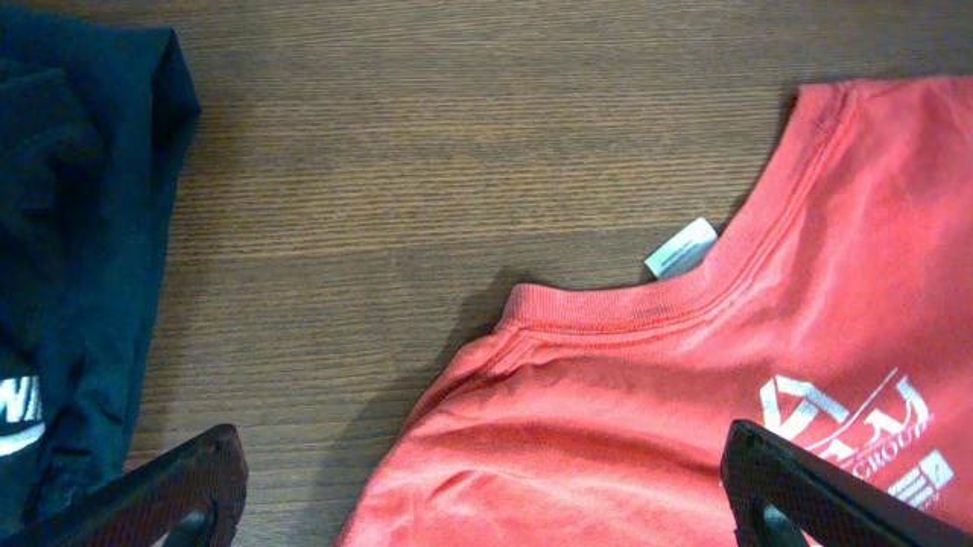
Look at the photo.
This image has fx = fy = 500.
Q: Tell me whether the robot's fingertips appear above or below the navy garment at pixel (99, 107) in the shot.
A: below
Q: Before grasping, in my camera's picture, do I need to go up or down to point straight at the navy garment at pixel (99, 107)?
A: up
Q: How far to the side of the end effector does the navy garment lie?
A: 4.9 inches left
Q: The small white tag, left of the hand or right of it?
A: right
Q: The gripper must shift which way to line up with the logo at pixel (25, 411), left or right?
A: left
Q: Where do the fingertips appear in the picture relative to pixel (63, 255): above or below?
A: below
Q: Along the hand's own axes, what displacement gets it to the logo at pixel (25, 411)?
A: 5.9 inches left, then 1.5 inches down, then 2.1 inches forward
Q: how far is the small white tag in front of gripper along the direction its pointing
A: 5.0 inches
